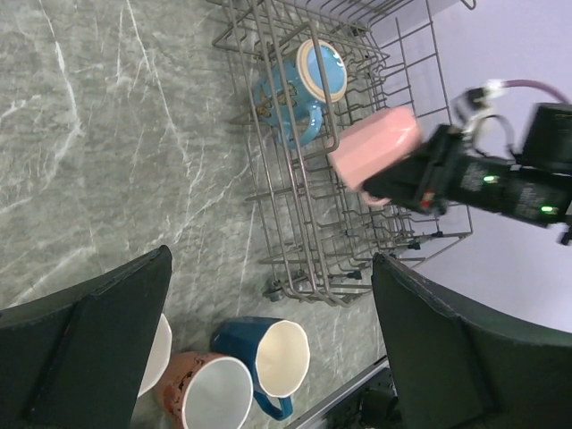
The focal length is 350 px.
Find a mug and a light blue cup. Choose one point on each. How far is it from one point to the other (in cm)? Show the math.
Mug: pixel (273, 348), depth ≈ 41.2 cm
Light blue cup: pixel (300, 63), depth ≈ 42.3 cm
Offset in the image plane ≈ 34.3 cm
Depth offset = 42.3 - 41.2 = 1.1 cm
Distance = √(offset in the image plane² + depth offset²) = √(34.3² + 1.1²) = 34.3 cm
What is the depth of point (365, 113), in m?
0.75
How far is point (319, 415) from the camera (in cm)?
56.9
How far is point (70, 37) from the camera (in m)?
0.38
